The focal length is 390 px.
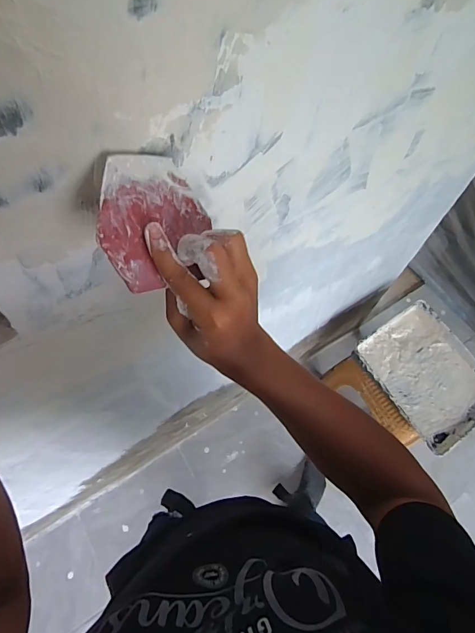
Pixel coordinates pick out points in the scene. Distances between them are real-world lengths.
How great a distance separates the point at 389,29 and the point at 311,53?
0.09 m

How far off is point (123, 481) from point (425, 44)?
1.50 metres

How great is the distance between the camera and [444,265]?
1.46 metres

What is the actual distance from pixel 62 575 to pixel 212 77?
61.49 inches

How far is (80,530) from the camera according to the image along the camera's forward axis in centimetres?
137.1

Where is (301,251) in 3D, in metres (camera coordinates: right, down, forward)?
(0.107, -0.109, 0.636)

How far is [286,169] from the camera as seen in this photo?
429 millimetres

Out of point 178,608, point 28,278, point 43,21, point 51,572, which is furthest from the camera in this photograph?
point 51,572

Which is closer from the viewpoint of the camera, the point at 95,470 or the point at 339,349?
the point at 95,470

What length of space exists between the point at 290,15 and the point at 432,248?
1386 mm

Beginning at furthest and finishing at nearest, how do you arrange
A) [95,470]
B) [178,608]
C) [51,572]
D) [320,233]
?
[51,572] > [95,470] > [320,233] > [178,608]

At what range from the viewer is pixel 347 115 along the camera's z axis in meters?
0.41

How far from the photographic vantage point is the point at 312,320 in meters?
1.08

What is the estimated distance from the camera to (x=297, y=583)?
303 mm

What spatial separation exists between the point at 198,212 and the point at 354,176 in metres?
0.30

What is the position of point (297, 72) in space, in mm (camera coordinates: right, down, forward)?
(53, -214, 327)

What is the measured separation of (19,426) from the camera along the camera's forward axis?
1.990 feet

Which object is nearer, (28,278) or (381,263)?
(28,278)

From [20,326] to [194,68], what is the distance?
29.9 cm

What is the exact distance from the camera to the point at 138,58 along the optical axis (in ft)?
0.81

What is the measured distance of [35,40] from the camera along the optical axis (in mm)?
209

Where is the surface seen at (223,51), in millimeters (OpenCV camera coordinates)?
(-10, -193, 274)

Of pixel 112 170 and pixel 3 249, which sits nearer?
pixel 112 170
